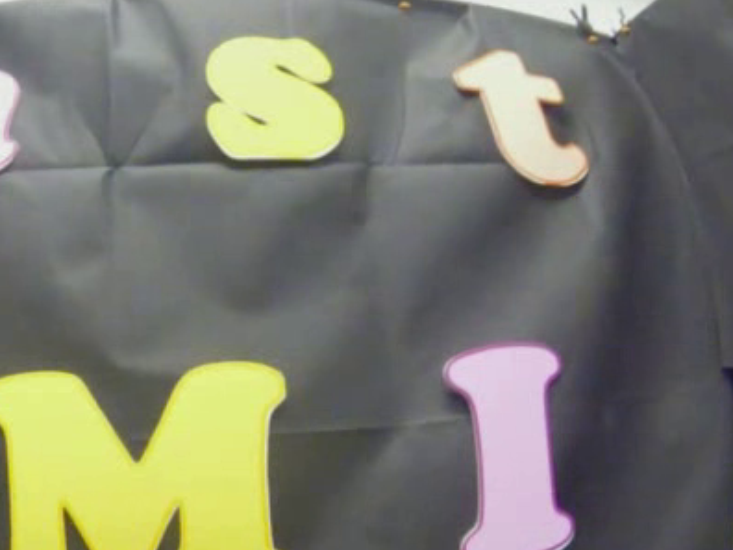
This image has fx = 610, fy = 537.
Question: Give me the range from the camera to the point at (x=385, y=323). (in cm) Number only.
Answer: 74.8

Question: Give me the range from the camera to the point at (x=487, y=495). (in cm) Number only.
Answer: 69.1

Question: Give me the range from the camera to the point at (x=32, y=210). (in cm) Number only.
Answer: 67.4

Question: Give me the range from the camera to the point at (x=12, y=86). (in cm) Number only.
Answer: 75.9

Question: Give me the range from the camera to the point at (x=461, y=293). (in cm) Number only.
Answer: 79.3

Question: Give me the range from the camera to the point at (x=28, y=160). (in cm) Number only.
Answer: 71.1

